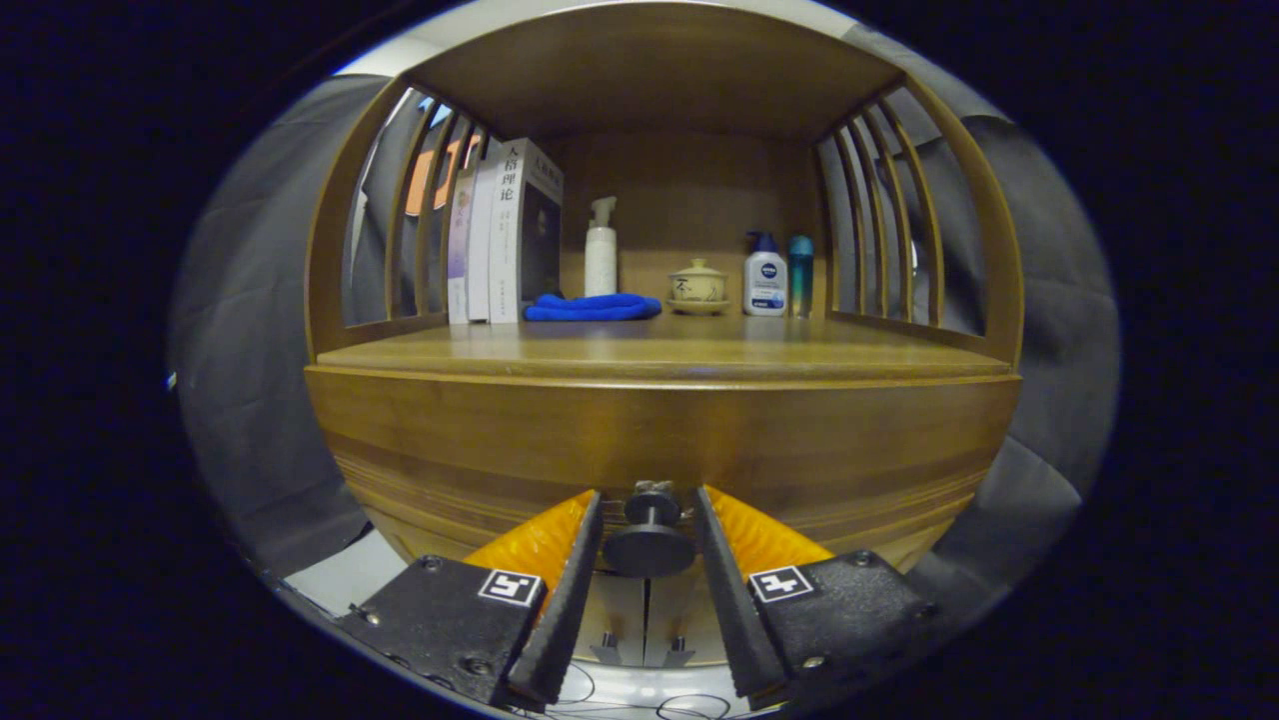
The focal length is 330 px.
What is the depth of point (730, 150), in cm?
43.6
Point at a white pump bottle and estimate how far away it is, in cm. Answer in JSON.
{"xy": [601, 250], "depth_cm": 46.6}
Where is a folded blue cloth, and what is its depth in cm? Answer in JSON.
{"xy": [592, 307], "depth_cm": 40.8}
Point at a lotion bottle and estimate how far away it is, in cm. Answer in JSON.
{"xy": [766, 278], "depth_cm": 47.2}
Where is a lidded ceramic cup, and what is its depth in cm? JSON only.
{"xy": [697, 285], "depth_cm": 46.7}
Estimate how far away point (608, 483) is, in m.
0.149
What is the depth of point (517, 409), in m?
0.141
